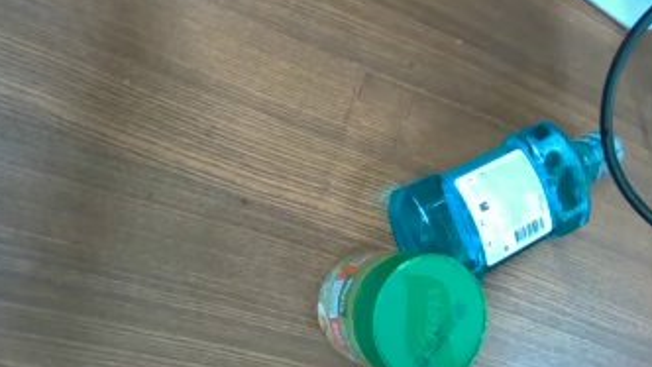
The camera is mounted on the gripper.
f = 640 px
Query: In terms of distance to the camera, which is greater: the point at [523, 114] or the point at [120, 210]?
A) the point at [523, 114]
B) the point at [120, 210]
Result: A) the point at [523, 114]
Query: What's the range from the camera to the point at [22, 281]?
A) 111 mm
B) 64 mm
C) 332 mm
D) 192 mm
Result: C) 332 mm
Query: How far back from the lens is the point at [126, 271]?
A) 193 mm
B) 349 mm
C) 633 mm
Result: B) 349 mm
Query: Has the point at [95, 140] got more than 530 mm of space between it and the camera?
A) Yes
B) No
Result: B) No
